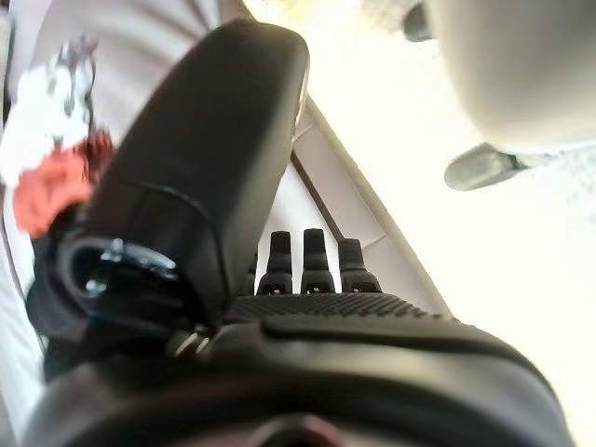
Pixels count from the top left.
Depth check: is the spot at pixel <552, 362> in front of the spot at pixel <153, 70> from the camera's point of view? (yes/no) No
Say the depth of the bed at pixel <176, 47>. Approximately 49.7 cm
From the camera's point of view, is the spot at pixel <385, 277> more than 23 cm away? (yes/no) Yes
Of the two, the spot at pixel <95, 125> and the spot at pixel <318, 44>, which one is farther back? The spot at pixel <318, 44>
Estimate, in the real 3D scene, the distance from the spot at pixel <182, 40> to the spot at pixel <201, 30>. Approximately 4.9 cm
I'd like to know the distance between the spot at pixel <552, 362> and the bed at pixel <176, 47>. Approximately 96.5 cm
